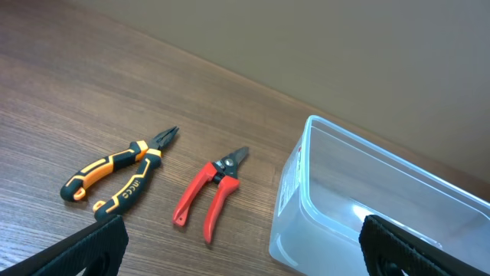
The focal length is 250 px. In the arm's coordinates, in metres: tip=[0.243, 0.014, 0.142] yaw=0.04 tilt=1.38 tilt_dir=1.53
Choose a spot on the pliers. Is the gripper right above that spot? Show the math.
Pliers: at (143, 152)
Spot straight below the gripper: below the picture
Error right in the picture ≈ -0.070 m
Error up in the picture ≈ 0.163 m
Picture right, in the arm's axes = (cos(yaw), sin(yaw)) = (cos(0.04), sin(0.04)) = (0.999, 0.040)
Picture up, in the arm's axes = (-sin(yaw), cos(yaw)) = (-0.040, 0.999)
Move = error right * picture right + error up * picture up = -0.070 * (0.999, 0.040) + 0.163 * (-0.040, 0.999) = (-0.076, 0.160) m
Target = tip + move = (0.243, 0.014) + (-0.076, 0.160) = (0.167, 0.174) m
Distance to move = sqrt((-0.076)^2 + 0.160^2) = 0.177 m
Lined up (within 0.02 m)? 0.177 >= 0.02, so no
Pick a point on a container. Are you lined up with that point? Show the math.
Container: at (347, 181)
Spot straight below the gripper: below the picture
Error right in the picture ≈ 0.216 m
Error up in the picture ≈ 0.201 m
Picture right, in the arm's axes = (cos(yaw), sin(yaw)) = (cos(0.04), sin(0.04)) = (0.999, 0.040)
Picture up, in the arm's axes = (-sin(yaw), cos(yaw)) = (-0.040, 0.999)
Move = error right * picture right + error up * picture up = 0.216 * (0.999, 0.040) + 0.201 * (-0.040, 0.999) = (0.208, 0.209) m
Target = tip + move = (0.243, 0.014) + (0.208, 0.209) = (0.451, 0.223) m
Distance to move = sqrt(0.208^2 + 0.209^2) = 0.295 m
Lined up (within 0.02 m)? 0.295 >= 0.02, so no
